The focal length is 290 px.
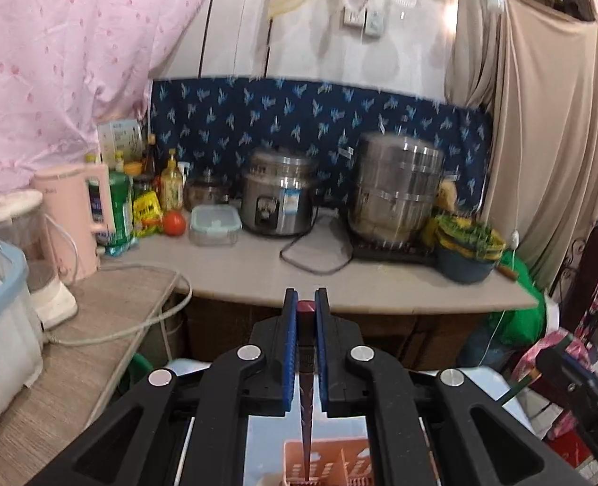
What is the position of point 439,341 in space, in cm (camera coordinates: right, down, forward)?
(48.1, 35.1, 88.7)

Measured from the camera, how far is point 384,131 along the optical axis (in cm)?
104.5

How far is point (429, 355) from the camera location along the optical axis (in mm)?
915

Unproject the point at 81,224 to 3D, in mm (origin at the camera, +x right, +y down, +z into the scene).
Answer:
(-474, -31, 504)

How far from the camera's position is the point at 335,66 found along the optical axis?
1040 mm

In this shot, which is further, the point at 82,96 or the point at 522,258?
the point at 522,258

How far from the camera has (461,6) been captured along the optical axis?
0.816 m

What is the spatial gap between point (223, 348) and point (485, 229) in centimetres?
87.2

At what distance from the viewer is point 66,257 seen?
480mm

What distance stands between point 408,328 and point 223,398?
91.1 centimetres

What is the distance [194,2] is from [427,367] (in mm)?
1729

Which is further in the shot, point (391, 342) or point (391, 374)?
point (391, 342)

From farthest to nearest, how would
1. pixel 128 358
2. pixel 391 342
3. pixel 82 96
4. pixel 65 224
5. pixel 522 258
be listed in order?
pixel 522 258 > pixel 391 342 > pixel 82 96 > pixel 65 224 > pixel 128 358

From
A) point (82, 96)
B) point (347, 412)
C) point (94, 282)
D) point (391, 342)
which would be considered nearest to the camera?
point (347, 412)

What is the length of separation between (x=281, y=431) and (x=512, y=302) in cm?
75.3

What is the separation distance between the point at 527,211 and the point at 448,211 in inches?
20.31

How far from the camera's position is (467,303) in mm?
691

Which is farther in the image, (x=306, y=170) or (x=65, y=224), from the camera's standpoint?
(x=306, y=170)

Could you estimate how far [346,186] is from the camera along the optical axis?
1.172 meters

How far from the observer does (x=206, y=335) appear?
842 mm

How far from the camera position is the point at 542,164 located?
2.943ft

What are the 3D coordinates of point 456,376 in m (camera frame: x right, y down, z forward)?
(0.040, 0.035, 0.061)

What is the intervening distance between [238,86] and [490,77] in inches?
41.56
